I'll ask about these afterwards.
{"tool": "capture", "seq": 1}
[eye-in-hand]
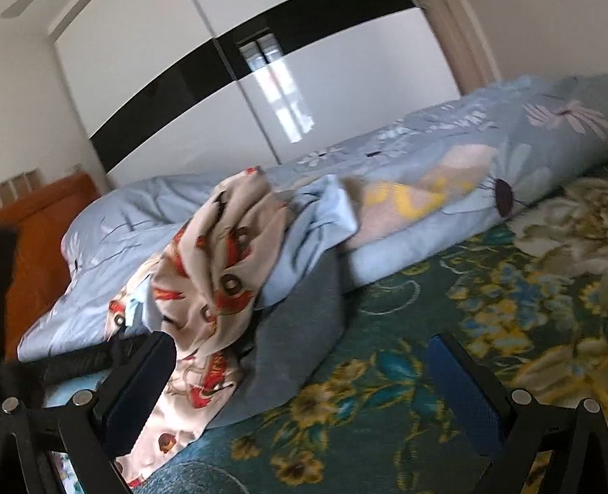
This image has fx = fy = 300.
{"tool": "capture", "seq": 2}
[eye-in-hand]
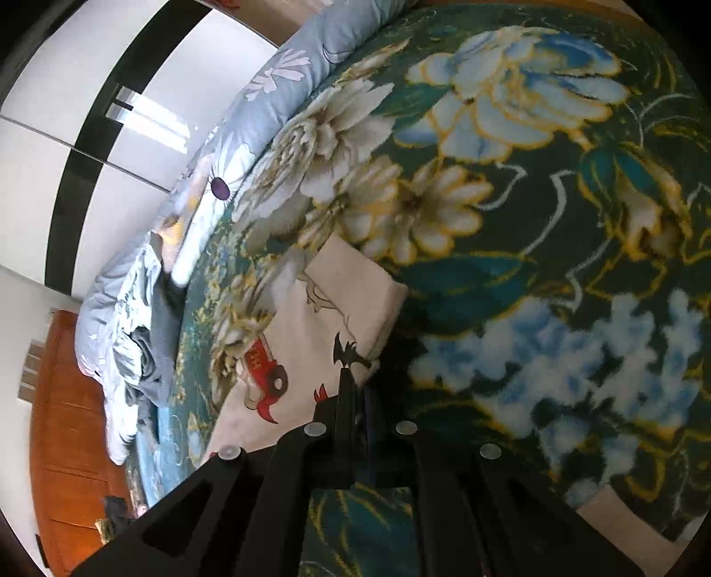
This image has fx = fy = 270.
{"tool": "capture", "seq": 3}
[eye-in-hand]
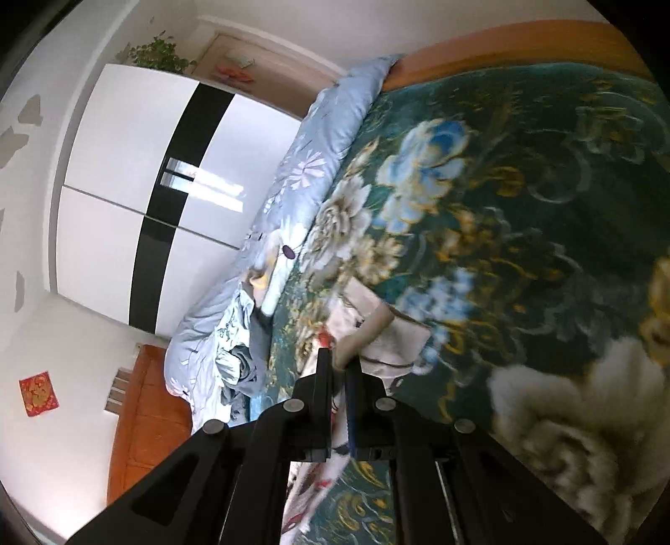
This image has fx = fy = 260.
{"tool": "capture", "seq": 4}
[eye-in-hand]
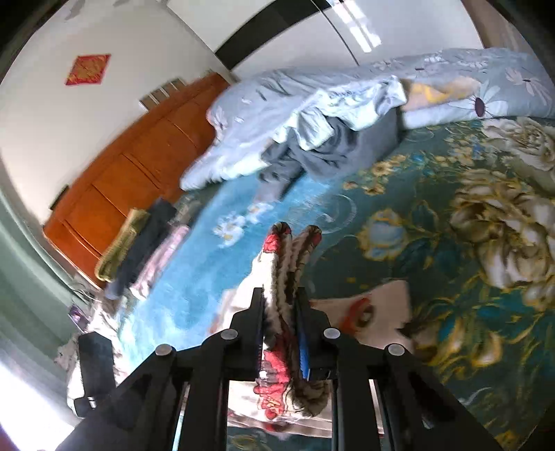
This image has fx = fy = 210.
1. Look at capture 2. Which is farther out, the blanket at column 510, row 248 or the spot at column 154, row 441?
I'd go with the spot at column 154, row 441.
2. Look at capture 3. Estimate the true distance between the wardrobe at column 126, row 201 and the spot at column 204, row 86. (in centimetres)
The distance is about 98.7cm.
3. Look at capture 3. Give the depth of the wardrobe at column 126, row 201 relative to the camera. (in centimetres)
About 133.5cm.
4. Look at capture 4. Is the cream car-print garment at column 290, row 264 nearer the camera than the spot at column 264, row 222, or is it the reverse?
I'd say the cream car-print garment at column 290, row 264.
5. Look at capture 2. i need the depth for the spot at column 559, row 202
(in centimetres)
Around 9.1cm.
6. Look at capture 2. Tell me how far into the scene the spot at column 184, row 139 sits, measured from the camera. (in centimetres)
Approximately 106.9cm.
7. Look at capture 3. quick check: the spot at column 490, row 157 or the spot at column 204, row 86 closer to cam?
The spot at column 490, row 157, it seems.
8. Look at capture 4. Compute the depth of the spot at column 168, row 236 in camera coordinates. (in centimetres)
Maybe 67.1cm.
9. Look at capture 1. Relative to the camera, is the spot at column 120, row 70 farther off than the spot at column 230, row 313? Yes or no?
Yes
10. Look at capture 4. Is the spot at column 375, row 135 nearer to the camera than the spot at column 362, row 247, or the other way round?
That's the spot at column 362, row 247.
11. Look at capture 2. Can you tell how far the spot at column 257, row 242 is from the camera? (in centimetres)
I'd say 26.7cm.
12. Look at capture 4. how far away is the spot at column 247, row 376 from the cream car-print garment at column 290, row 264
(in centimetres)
Close to 7.0cm.
